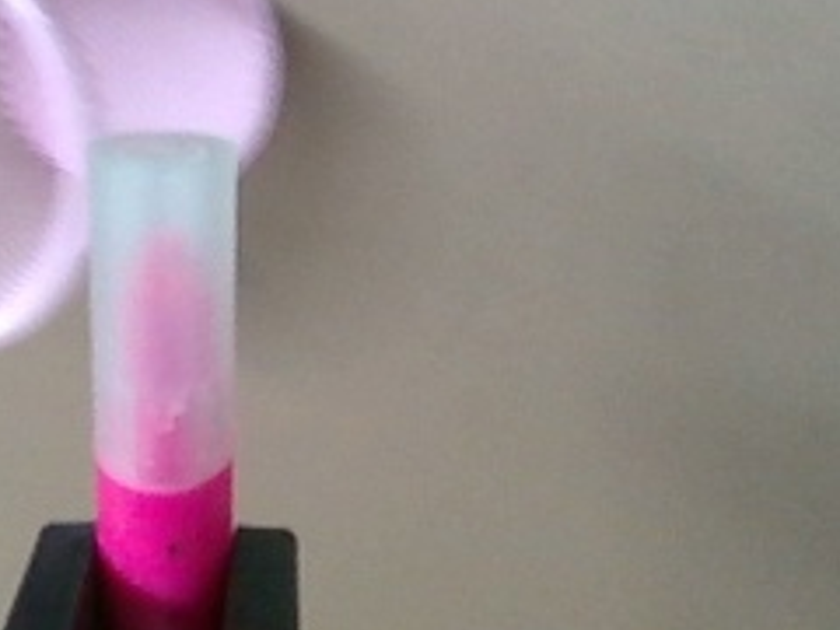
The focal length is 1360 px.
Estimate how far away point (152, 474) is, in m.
0.141
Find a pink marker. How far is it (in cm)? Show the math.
Position in the image: (162, 190)
Endpoints: (103, 556), (225, 556)
Size in pixels = 225 - 103 = 122 px
Physical size: about 1.3 cm
Distance = focal length * physical size / size in pixels = 1360 * 1.3 / 122 = 14.5 cm
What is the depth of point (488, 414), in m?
0.337
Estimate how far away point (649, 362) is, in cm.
31.7
